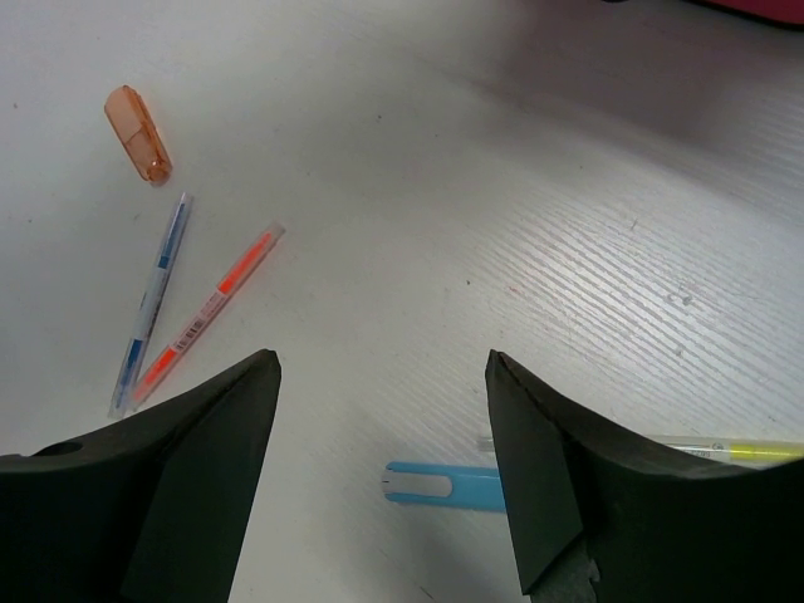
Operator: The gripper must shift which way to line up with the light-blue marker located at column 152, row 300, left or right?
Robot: My answer: left.
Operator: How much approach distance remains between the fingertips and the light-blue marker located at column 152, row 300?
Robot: 12.1 cm more.
